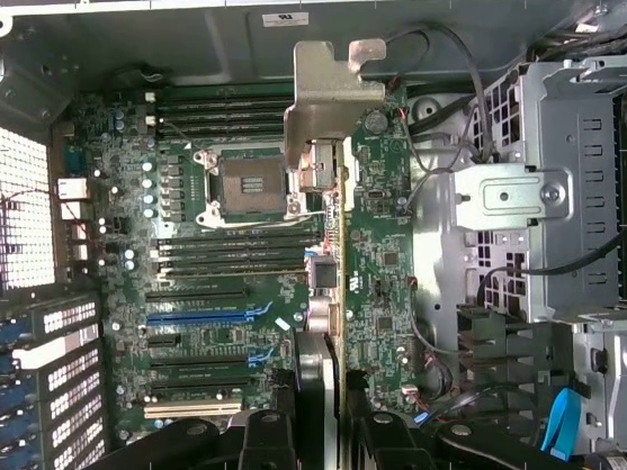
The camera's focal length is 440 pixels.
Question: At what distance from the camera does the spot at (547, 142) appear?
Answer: 0.338 m

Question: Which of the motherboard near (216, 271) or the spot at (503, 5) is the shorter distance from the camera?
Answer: the spot at (503, 5)

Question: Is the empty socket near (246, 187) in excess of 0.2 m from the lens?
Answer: yes

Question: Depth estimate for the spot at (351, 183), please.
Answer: 0.355 m

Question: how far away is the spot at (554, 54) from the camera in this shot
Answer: 0.341 m

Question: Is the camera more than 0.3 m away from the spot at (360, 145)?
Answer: yes

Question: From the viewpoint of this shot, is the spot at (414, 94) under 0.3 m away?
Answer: no

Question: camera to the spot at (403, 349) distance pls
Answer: 0.405 m

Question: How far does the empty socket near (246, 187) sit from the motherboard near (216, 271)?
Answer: 0.080 m

